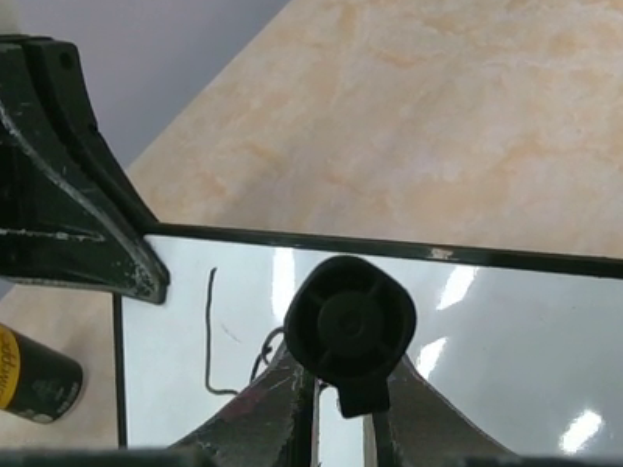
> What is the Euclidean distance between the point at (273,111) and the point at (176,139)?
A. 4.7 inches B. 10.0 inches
A
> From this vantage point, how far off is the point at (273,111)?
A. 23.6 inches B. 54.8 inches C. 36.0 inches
A
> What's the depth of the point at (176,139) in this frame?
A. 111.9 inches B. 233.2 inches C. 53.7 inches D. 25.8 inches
D
